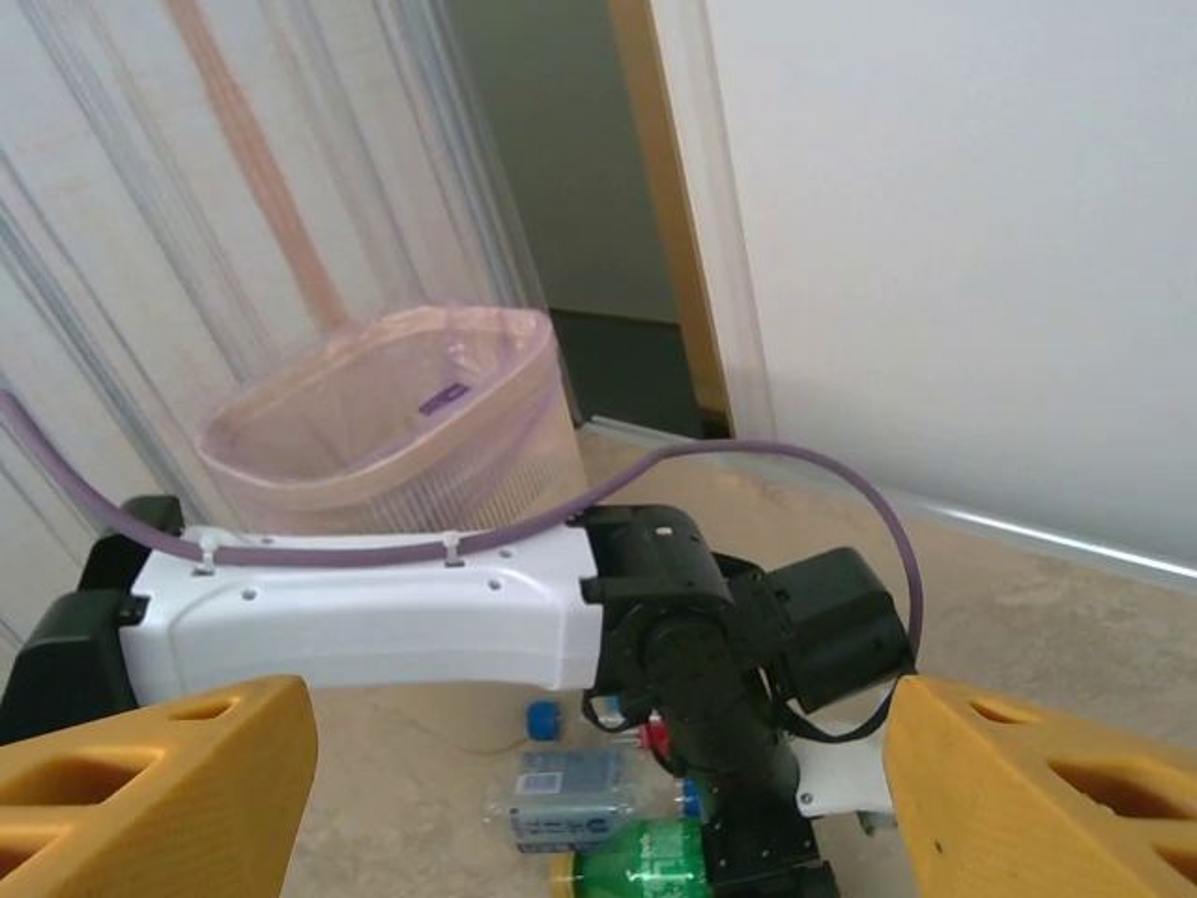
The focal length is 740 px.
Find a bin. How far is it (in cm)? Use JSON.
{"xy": [374, 356], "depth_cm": 68.0}
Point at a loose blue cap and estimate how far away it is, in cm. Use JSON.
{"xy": [543, 719], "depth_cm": 57.6}
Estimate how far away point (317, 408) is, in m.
0.65
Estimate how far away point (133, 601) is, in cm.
27.4
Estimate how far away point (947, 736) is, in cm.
7.9
